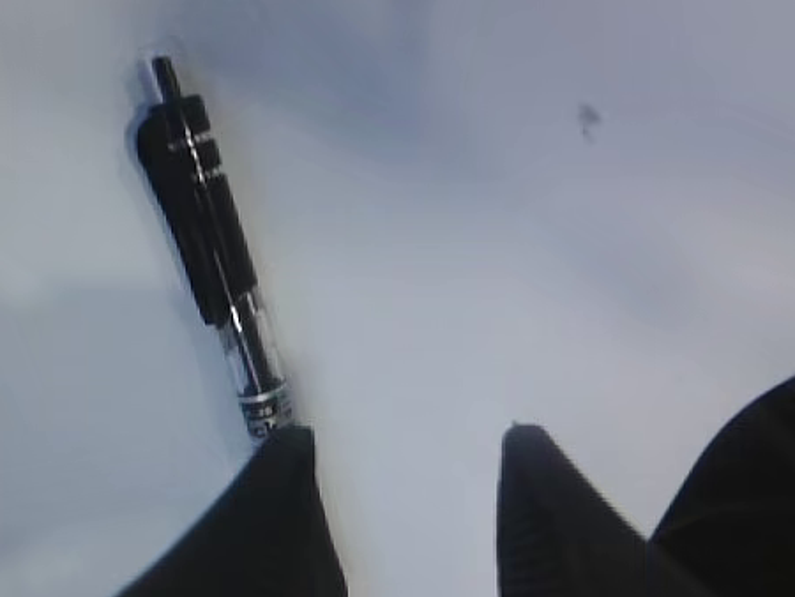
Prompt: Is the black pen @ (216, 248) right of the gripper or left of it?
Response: left

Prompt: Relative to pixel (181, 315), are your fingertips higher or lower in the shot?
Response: lower

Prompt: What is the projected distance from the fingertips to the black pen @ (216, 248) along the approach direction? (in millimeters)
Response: 72

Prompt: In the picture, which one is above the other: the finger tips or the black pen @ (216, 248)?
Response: the black pen @ (216, 248)

